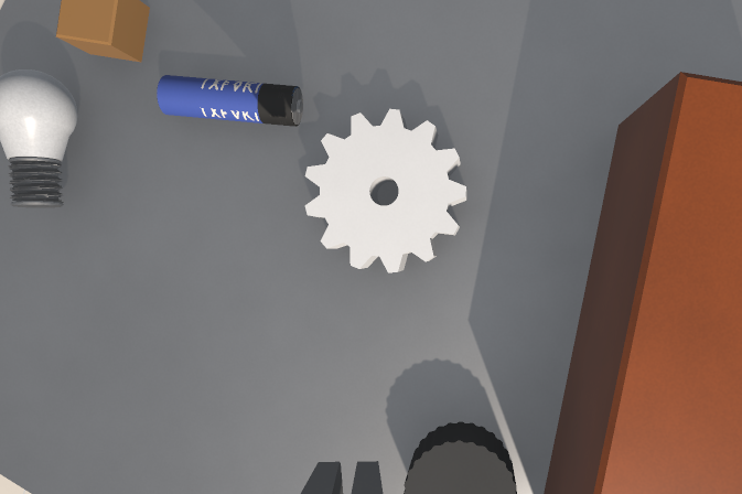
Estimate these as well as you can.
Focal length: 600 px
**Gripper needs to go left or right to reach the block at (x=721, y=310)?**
Right.

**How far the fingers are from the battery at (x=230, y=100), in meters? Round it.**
Roughly 0.15 m.

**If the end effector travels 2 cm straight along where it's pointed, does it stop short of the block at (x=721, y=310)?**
Yes.

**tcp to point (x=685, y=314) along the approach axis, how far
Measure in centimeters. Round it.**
Roughly 4 cm.

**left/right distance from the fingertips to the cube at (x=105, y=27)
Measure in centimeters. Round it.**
Left by 10 cm.

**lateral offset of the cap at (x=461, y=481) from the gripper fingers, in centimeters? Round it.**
Right by 3 cm.

